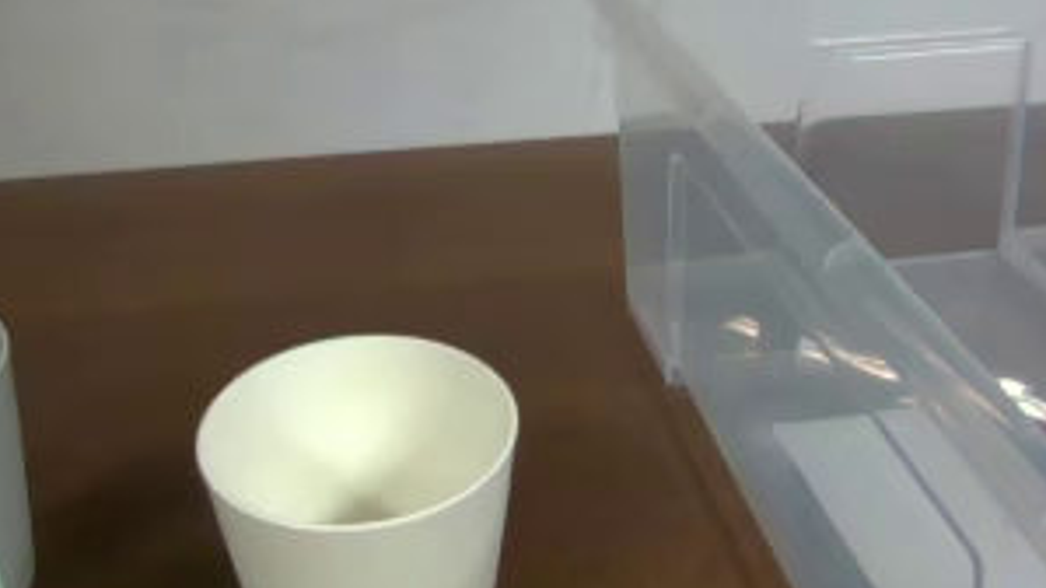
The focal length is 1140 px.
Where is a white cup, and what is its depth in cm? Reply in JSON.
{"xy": [355, 435], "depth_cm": 31.5}
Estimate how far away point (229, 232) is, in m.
0.553
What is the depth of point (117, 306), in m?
0.496
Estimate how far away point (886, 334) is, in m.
0.214
